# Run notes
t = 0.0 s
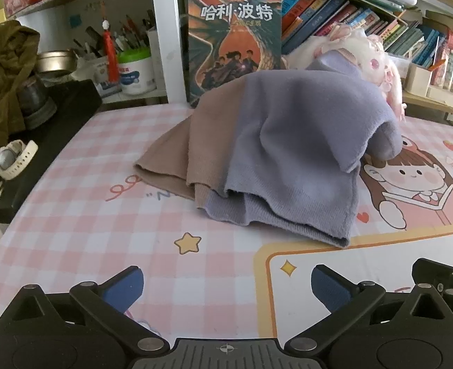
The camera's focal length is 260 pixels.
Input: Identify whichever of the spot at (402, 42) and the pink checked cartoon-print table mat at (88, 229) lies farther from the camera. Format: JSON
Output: {"value": "spot at (402, 42)"}
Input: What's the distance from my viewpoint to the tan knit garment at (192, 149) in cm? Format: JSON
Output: {"value_cm": 31.7}
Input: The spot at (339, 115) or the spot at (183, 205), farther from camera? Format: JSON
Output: {"value": "spot at (183, 205)"}
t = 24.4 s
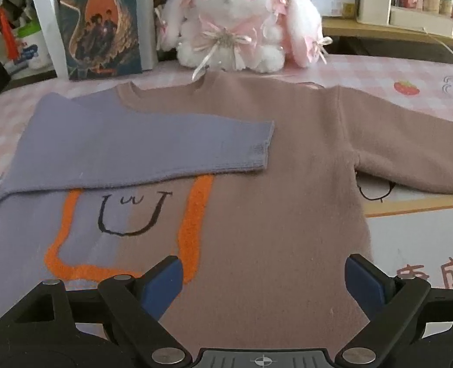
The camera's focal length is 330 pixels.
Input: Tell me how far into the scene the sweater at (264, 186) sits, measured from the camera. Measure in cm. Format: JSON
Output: {"value_cm": 26.9}
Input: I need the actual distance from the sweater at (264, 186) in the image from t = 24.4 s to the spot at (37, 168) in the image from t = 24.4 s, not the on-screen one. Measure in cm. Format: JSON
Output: {"value_cm": 24.1}
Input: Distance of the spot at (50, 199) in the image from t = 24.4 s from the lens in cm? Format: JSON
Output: {"value_cm": 28.7}
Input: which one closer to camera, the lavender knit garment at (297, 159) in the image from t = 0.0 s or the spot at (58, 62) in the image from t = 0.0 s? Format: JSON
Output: {"value": "lavender knit garment at (297, 159) in the image from t = 0.0 s"}
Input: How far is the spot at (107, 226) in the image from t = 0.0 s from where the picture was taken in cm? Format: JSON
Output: {"value_cm": 26.5}
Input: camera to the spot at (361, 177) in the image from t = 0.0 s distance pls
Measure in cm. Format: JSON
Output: {"value_cm": 31.3}
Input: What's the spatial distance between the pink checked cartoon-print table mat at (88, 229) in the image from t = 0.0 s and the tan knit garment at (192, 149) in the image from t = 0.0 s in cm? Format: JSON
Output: {"value_cm": 15.7}
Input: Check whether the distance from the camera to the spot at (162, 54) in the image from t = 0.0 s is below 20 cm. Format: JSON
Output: {"value": false}
